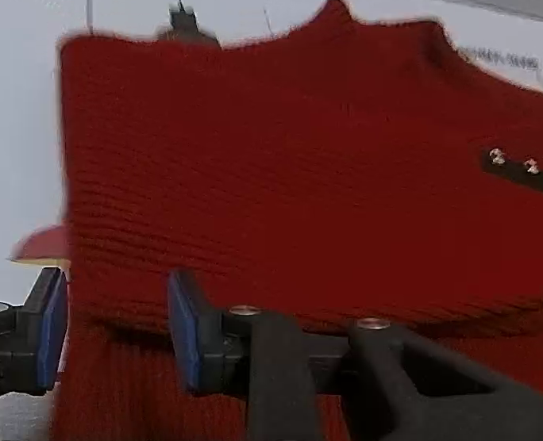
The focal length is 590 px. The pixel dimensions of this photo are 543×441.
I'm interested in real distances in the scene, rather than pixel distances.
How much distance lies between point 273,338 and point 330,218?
0.22 metres

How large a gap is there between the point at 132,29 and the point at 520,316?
313mm

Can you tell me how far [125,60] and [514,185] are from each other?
0.27 metres

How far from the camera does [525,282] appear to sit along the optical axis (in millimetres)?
328

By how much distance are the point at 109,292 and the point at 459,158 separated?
0.24 meters

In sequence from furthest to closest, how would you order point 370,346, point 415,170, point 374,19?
point 374,19, point 415,170, point 370,346

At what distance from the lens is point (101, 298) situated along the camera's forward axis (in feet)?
0.80

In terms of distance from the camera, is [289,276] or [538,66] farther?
[538,66]

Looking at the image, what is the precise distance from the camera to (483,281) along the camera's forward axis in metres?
0.32

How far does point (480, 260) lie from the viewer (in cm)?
33.1

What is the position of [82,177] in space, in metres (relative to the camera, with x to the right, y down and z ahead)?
(-0.092, -0.020, 0.278)

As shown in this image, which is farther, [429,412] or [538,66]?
[538,66]

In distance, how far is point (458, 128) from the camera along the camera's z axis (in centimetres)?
40.4

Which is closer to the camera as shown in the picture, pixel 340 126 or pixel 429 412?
pixel 429 412

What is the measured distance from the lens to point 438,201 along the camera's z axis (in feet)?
1.15

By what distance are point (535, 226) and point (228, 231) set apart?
207 millimetres

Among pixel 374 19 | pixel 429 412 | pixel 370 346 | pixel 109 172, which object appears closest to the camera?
pixel 429 412

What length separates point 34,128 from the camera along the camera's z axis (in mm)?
320

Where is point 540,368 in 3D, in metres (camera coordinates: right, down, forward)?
(0.168, 0.092, 0.330)

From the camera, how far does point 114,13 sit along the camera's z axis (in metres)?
0.39

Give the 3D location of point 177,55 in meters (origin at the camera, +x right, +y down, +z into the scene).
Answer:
(-0.055, -0.099, 0.345)

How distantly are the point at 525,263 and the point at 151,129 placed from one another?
0.23 metres

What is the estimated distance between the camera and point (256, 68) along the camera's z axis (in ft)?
1.21
